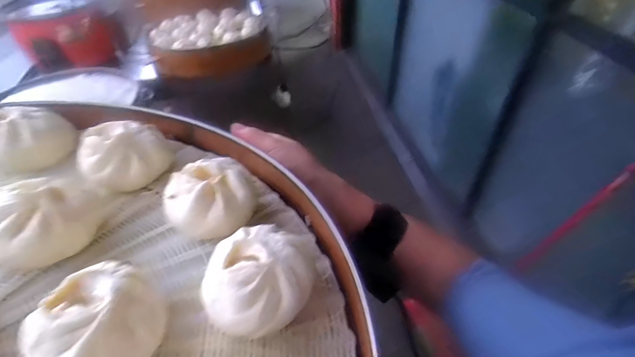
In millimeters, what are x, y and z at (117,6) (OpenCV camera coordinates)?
(-894, -771, 1547)

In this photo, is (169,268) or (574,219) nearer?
(169,268)

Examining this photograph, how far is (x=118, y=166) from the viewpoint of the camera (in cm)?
28.7

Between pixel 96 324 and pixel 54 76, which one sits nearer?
pixel 96 324

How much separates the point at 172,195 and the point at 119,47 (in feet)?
5.484

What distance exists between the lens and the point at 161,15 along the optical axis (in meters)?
1.648

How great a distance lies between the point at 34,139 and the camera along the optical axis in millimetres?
303

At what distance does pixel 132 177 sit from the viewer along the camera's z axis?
294 millimetres

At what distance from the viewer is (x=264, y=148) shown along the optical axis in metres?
0.381

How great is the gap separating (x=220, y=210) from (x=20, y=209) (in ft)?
0.402

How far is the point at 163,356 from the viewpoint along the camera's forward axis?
204mm

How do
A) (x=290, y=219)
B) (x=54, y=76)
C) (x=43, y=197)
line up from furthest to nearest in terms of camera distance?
1. (x=54, y=76)
2. (x=290, y=219)
3. (x=43, y=197)

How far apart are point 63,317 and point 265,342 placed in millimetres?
108

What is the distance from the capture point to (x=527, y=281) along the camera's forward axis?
3.721ft

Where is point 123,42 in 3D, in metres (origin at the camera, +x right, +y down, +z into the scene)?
(-0.898, -0.628, 1.603)

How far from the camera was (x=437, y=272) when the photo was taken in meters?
0.343

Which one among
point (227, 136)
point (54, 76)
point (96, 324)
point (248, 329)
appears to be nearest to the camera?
point (96, 324)

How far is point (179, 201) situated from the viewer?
25.7 centimetres

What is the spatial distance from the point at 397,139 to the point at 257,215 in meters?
2.196

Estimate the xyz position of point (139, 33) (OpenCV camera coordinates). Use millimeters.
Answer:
(-837, -682, 1623)

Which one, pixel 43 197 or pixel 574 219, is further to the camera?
pixel 574 219

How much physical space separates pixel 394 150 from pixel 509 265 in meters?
1.359

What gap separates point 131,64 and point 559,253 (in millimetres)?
1874
